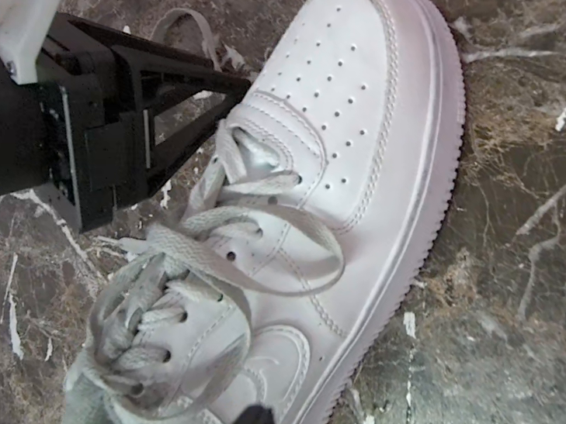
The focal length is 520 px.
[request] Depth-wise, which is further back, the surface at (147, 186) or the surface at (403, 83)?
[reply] The surface at (147, 186).
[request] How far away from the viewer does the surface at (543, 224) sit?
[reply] 20.7 centimeters.
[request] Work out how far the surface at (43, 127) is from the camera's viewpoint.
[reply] 24.7 centimeters.
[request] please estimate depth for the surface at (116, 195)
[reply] 25.8 centimeters.
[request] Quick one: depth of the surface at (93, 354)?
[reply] 22.5 centimeters.
